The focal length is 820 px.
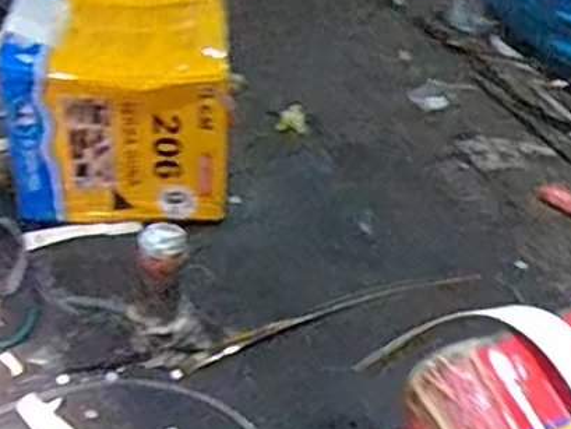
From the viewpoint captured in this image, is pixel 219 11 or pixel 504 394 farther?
pixel 219 11

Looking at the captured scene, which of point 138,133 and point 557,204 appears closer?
point 138,133

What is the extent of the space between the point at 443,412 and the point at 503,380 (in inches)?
1.29

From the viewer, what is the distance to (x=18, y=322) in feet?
3.04

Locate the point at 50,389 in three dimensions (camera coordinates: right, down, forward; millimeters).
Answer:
(-251, 188, 878)

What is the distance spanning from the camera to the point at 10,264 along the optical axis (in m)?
0.97

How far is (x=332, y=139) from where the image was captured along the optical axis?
1172 millimetres

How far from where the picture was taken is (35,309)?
0.94 m

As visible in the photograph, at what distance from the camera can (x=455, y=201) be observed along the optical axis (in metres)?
1.19

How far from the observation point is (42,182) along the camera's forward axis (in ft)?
3.26

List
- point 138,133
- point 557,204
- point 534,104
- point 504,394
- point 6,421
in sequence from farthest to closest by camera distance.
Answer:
point 534,104
point 557,204
point 138,133
point 6,421
point 504,394

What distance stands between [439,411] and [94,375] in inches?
23.33

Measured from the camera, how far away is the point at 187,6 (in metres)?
0.99

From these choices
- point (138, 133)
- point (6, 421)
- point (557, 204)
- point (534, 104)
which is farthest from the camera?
point (534, 104)

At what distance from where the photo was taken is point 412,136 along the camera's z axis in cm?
122.7

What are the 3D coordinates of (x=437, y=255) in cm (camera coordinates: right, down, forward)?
(21.2, 5.7, 112.9)

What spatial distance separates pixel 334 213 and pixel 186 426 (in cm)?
35.3

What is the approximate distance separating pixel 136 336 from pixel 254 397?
147mm

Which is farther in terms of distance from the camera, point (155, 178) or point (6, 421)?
point (155, 178)

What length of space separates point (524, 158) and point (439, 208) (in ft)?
0.56

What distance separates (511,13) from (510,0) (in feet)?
0.08

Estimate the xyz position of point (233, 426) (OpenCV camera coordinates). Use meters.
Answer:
(-0.055, 0.227, 0.867)

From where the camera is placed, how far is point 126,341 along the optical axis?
35.80 inches
